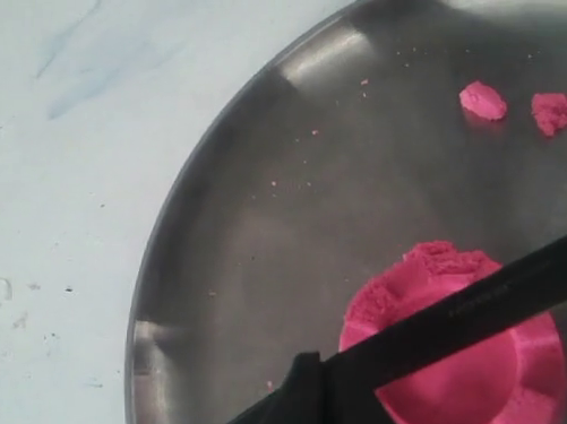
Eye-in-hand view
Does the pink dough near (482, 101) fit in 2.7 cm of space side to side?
Yes
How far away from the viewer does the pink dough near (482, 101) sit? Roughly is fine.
20 cm
